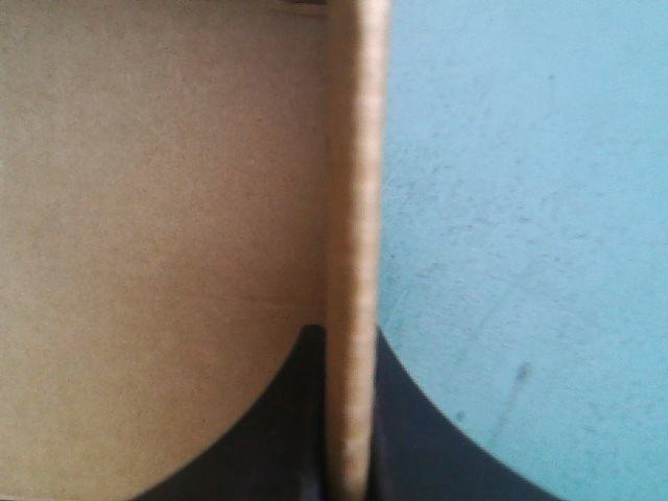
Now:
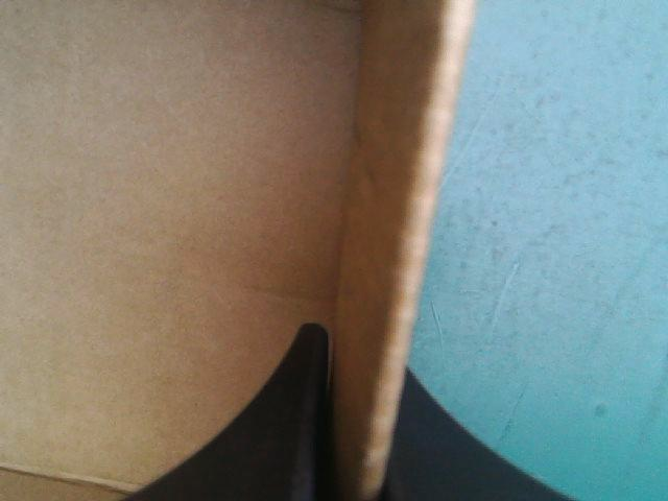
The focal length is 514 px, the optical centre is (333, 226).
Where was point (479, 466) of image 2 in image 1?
on the gripper
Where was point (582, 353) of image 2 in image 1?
[440, 364]
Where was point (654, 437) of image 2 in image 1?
[495, 442]
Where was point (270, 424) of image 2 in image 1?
on the gripper
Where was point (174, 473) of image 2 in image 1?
on the gripper
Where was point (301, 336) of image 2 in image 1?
on the gripper
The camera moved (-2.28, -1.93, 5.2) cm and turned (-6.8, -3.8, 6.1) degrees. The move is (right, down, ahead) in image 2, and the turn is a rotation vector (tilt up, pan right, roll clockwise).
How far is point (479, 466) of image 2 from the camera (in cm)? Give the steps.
In image 1: it moves with the camera, so can't triangulate
Estimated depth ≈ 6.7 cm
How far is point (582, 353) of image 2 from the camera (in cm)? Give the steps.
In image 1: (440, 364)
Lens distortion: small
Corrected for the turn = (440, 364) rotated by (6.8, 3.8, -6.1) degrees = (484, 288)
Parallax in x = 484 − 582 = -98 px
Pixels from centre = 484 − 333 = 151 px
Depth = (focal length × move right − pixels from centre × move ahead) / parallax = (514 × (-2.28) − 151 × 5.2) / (-98) = (-1171.92 − 785.2) / (-98) = -1957.12 / (-98) = 20.0 cm
